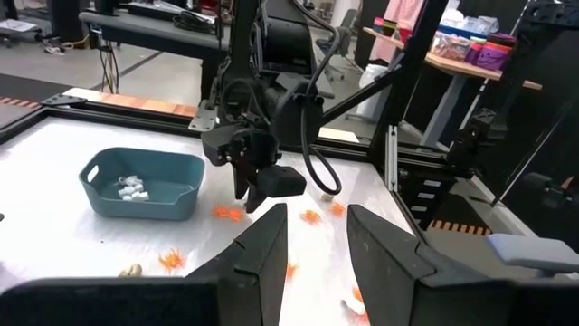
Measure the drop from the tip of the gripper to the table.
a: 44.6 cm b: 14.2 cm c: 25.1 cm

c

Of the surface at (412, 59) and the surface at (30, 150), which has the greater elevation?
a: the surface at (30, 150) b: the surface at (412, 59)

b

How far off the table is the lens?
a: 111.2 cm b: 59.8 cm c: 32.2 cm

c

